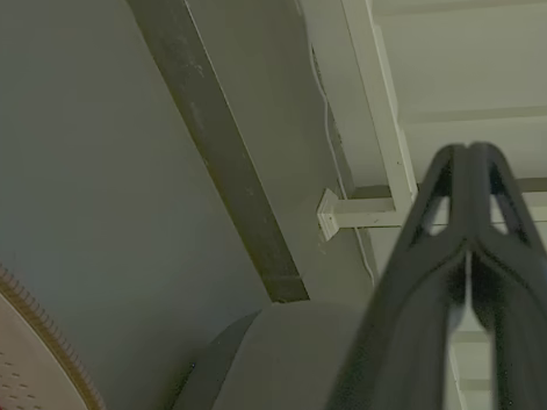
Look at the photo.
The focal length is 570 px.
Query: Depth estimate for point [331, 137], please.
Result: 109.2 cm
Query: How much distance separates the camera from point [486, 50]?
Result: 95.4 cm
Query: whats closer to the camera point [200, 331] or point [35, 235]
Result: point [35, 235]
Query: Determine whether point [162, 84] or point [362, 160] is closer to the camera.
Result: point [162, 84]
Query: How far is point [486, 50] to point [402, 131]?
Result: 24.4 cm
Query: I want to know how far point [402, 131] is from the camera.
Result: 89.2 cm
